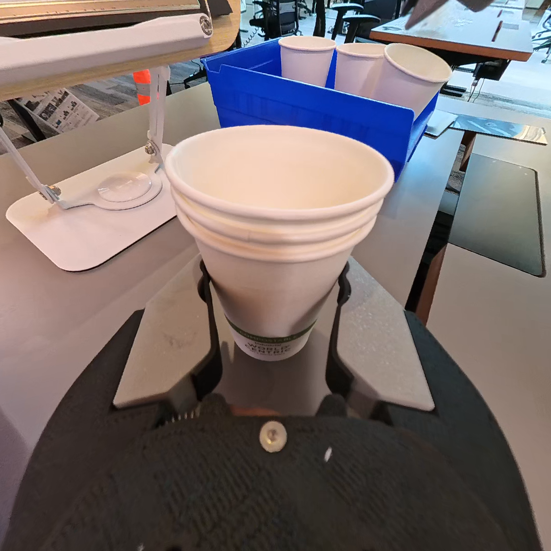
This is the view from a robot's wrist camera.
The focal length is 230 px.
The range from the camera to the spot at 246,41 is three hundred twenty-five centimetres.
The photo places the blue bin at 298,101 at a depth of twenty-eight centimetres.
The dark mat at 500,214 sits thirty centimetres from the camera.
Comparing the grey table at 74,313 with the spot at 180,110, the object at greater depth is the spot at 180,110.
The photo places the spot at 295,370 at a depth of eighteen centimetres.
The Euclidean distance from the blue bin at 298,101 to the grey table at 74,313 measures thirty-three centimetres.
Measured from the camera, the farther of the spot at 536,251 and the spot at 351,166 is the spot at 536,251.
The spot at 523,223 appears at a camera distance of twenty-nine centimetres.
